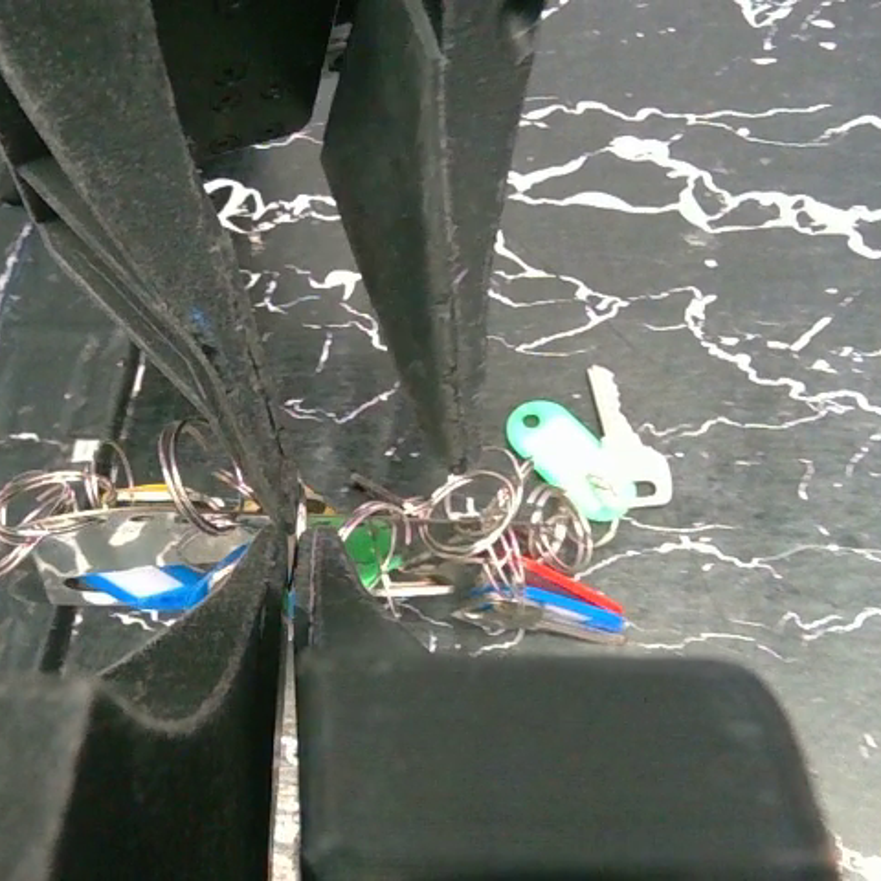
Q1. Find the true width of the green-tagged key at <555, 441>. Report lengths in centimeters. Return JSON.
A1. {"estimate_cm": 2.2}

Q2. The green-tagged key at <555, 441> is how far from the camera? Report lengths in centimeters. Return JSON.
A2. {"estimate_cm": 26.5}

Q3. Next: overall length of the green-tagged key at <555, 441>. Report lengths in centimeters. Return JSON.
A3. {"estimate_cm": 4.8}

